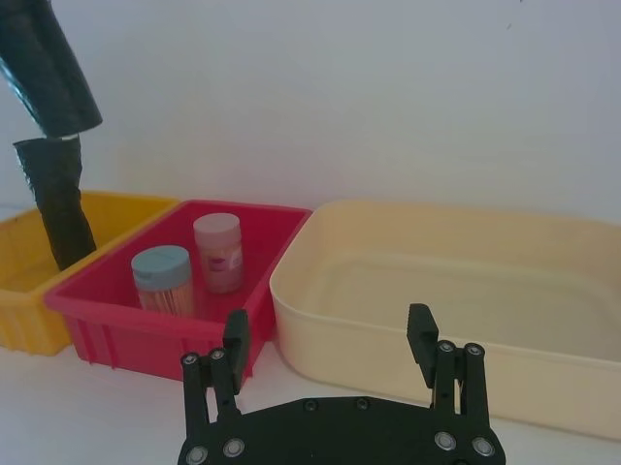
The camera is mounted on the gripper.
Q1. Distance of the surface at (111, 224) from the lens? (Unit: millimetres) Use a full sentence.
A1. The distance from the camera to the surface at (111, 224) is 550 millimetres.

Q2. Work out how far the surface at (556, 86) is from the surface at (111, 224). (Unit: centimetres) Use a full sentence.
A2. The surface at (111, 224) lies at a distance from the surface at (556, 86) of about 59 centimetres.

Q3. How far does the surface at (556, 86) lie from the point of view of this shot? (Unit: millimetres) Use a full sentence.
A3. The surface at (556, 86) is at a depth of 396 millimetres.

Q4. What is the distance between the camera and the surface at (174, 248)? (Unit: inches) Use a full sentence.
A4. The distance between the lens and the surface at (174, 248) is 13 inches.

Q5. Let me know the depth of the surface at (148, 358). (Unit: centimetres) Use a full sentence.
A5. The distance between the lens and the surface at (148, 358) is 31 centimetres.

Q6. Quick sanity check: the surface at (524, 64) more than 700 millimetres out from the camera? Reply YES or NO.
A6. NO.

